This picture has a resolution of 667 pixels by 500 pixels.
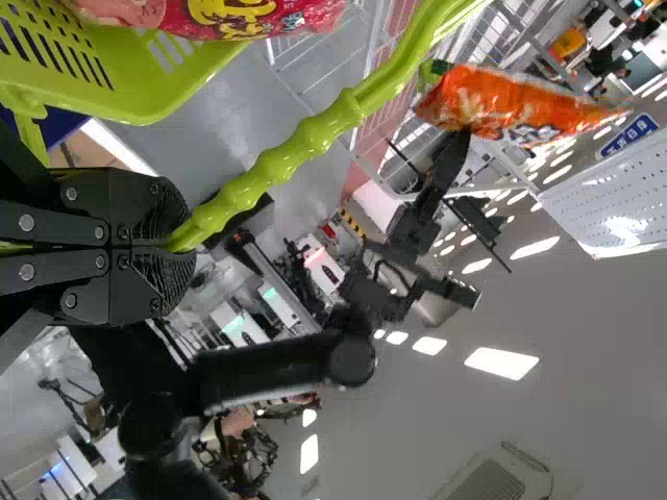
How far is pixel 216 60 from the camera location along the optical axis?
1.159 ft

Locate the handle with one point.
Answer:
[312, 142]

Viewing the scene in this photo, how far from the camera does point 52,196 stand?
13.5 centimetres

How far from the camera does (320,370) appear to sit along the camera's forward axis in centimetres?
52.2

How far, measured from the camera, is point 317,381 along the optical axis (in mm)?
529

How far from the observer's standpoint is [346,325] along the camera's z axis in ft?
1.812
